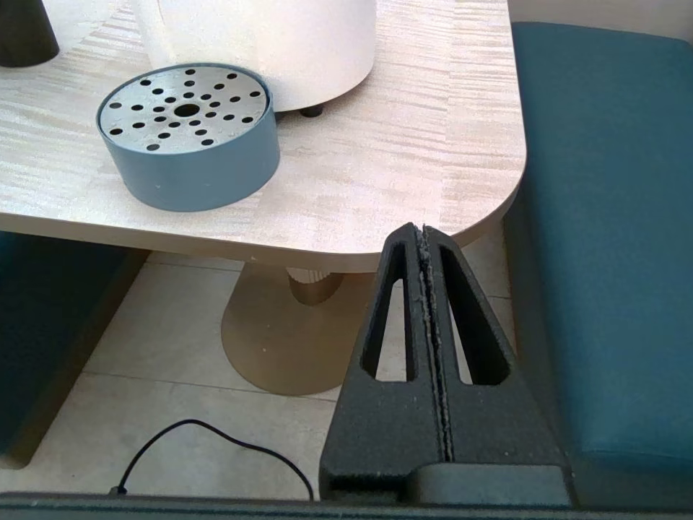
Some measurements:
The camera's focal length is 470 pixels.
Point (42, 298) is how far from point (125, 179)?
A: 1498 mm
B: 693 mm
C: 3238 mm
B
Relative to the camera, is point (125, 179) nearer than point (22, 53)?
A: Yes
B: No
A
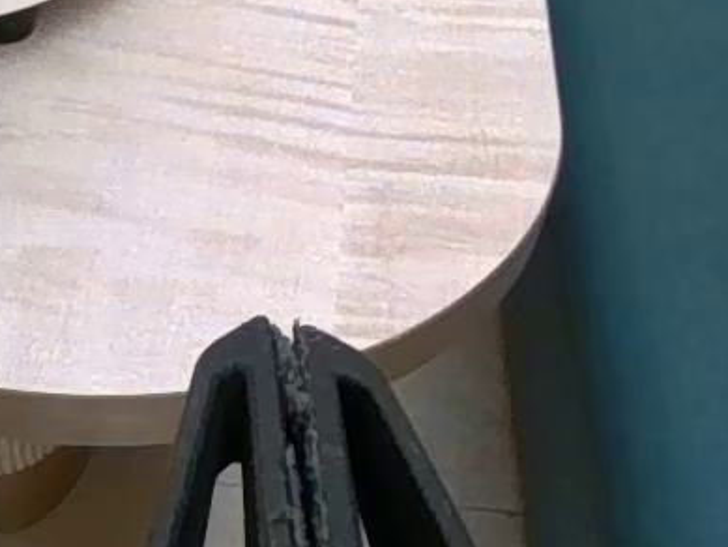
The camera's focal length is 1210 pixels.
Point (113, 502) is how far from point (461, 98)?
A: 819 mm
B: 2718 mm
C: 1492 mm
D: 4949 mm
A
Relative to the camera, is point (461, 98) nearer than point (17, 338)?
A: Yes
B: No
B
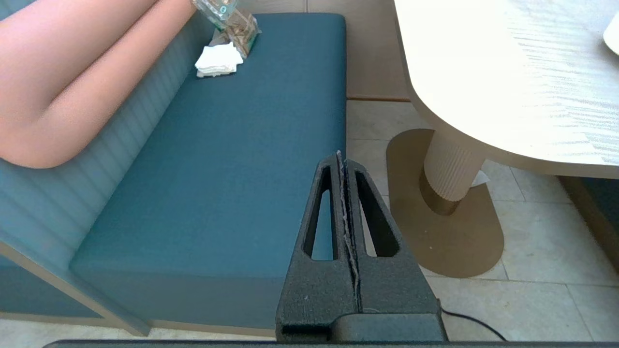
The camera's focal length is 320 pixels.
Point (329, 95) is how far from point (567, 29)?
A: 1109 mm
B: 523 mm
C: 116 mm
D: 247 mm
B
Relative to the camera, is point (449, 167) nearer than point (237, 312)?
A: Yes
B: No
B
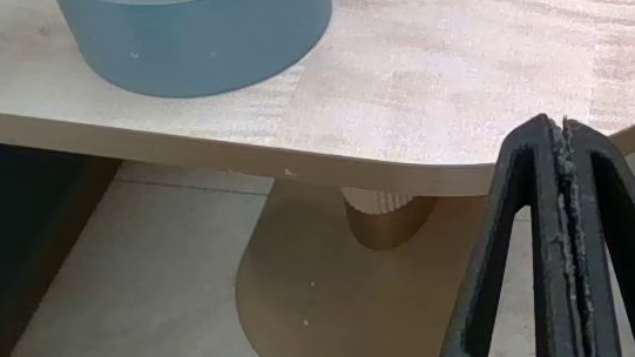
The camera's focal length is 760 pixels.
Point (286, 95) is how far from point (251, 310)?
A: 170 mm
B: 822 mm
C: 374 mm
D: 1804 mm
B
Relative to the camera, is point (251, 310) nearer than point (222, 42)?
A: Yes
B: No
B
